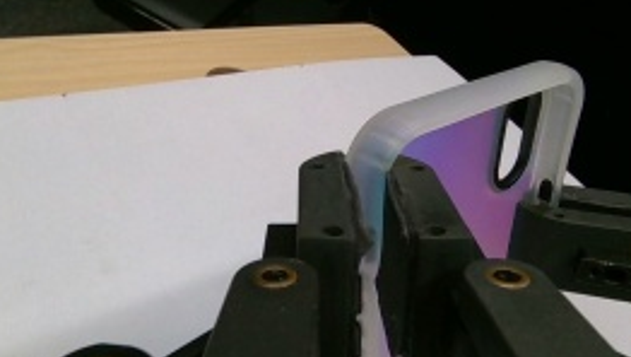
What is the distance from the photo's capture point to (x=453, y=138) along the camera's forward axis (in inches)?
4.72

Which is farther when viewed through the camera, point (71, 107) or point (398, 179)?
point (71, 107)

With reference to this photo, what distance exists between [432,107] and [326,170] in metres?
0.024

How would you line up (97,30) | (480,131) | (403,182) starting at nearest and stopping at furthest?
(403,182), (480,131), (97,30)

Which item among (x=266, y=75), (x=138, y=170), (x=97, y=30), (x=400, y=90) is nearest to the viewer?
(x=138, y=170)

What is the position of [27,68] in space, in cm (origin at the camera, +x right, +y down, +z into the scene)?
(-21.3, -8.1, 39.5)

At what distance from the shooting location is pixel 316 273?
76 millimetres

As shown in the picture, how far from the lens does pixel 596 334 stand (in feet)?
0.200

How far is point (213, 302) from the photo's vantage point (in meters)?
0.279

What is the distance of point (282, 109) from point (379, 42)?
0.236m

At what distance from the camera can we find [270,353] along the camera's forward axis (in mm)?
60

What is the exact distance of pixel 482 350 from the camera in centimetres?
6.7

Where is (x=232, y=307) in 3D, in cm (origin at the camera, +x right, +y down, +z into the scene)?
(-1.1, 1.7, 6.8)

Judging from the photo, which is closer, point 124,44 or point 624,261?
point 624,261

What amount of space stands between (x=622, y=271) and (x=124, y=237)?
24.4 cm

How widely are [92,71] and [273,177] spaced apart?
0.175 metres

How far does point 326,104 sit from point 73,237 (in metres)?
0.234

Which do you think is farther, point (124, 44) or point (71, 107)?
point (124, 44)

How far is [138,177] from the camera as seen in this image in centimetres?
32.5

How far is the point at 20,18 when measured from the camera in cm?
146.6

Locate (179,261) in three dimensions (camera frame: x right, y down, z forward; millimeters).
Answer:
(-75, 46, 291)

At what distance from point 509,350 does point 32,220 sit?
28.1cm

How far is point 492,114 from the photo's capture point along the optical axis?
133mm
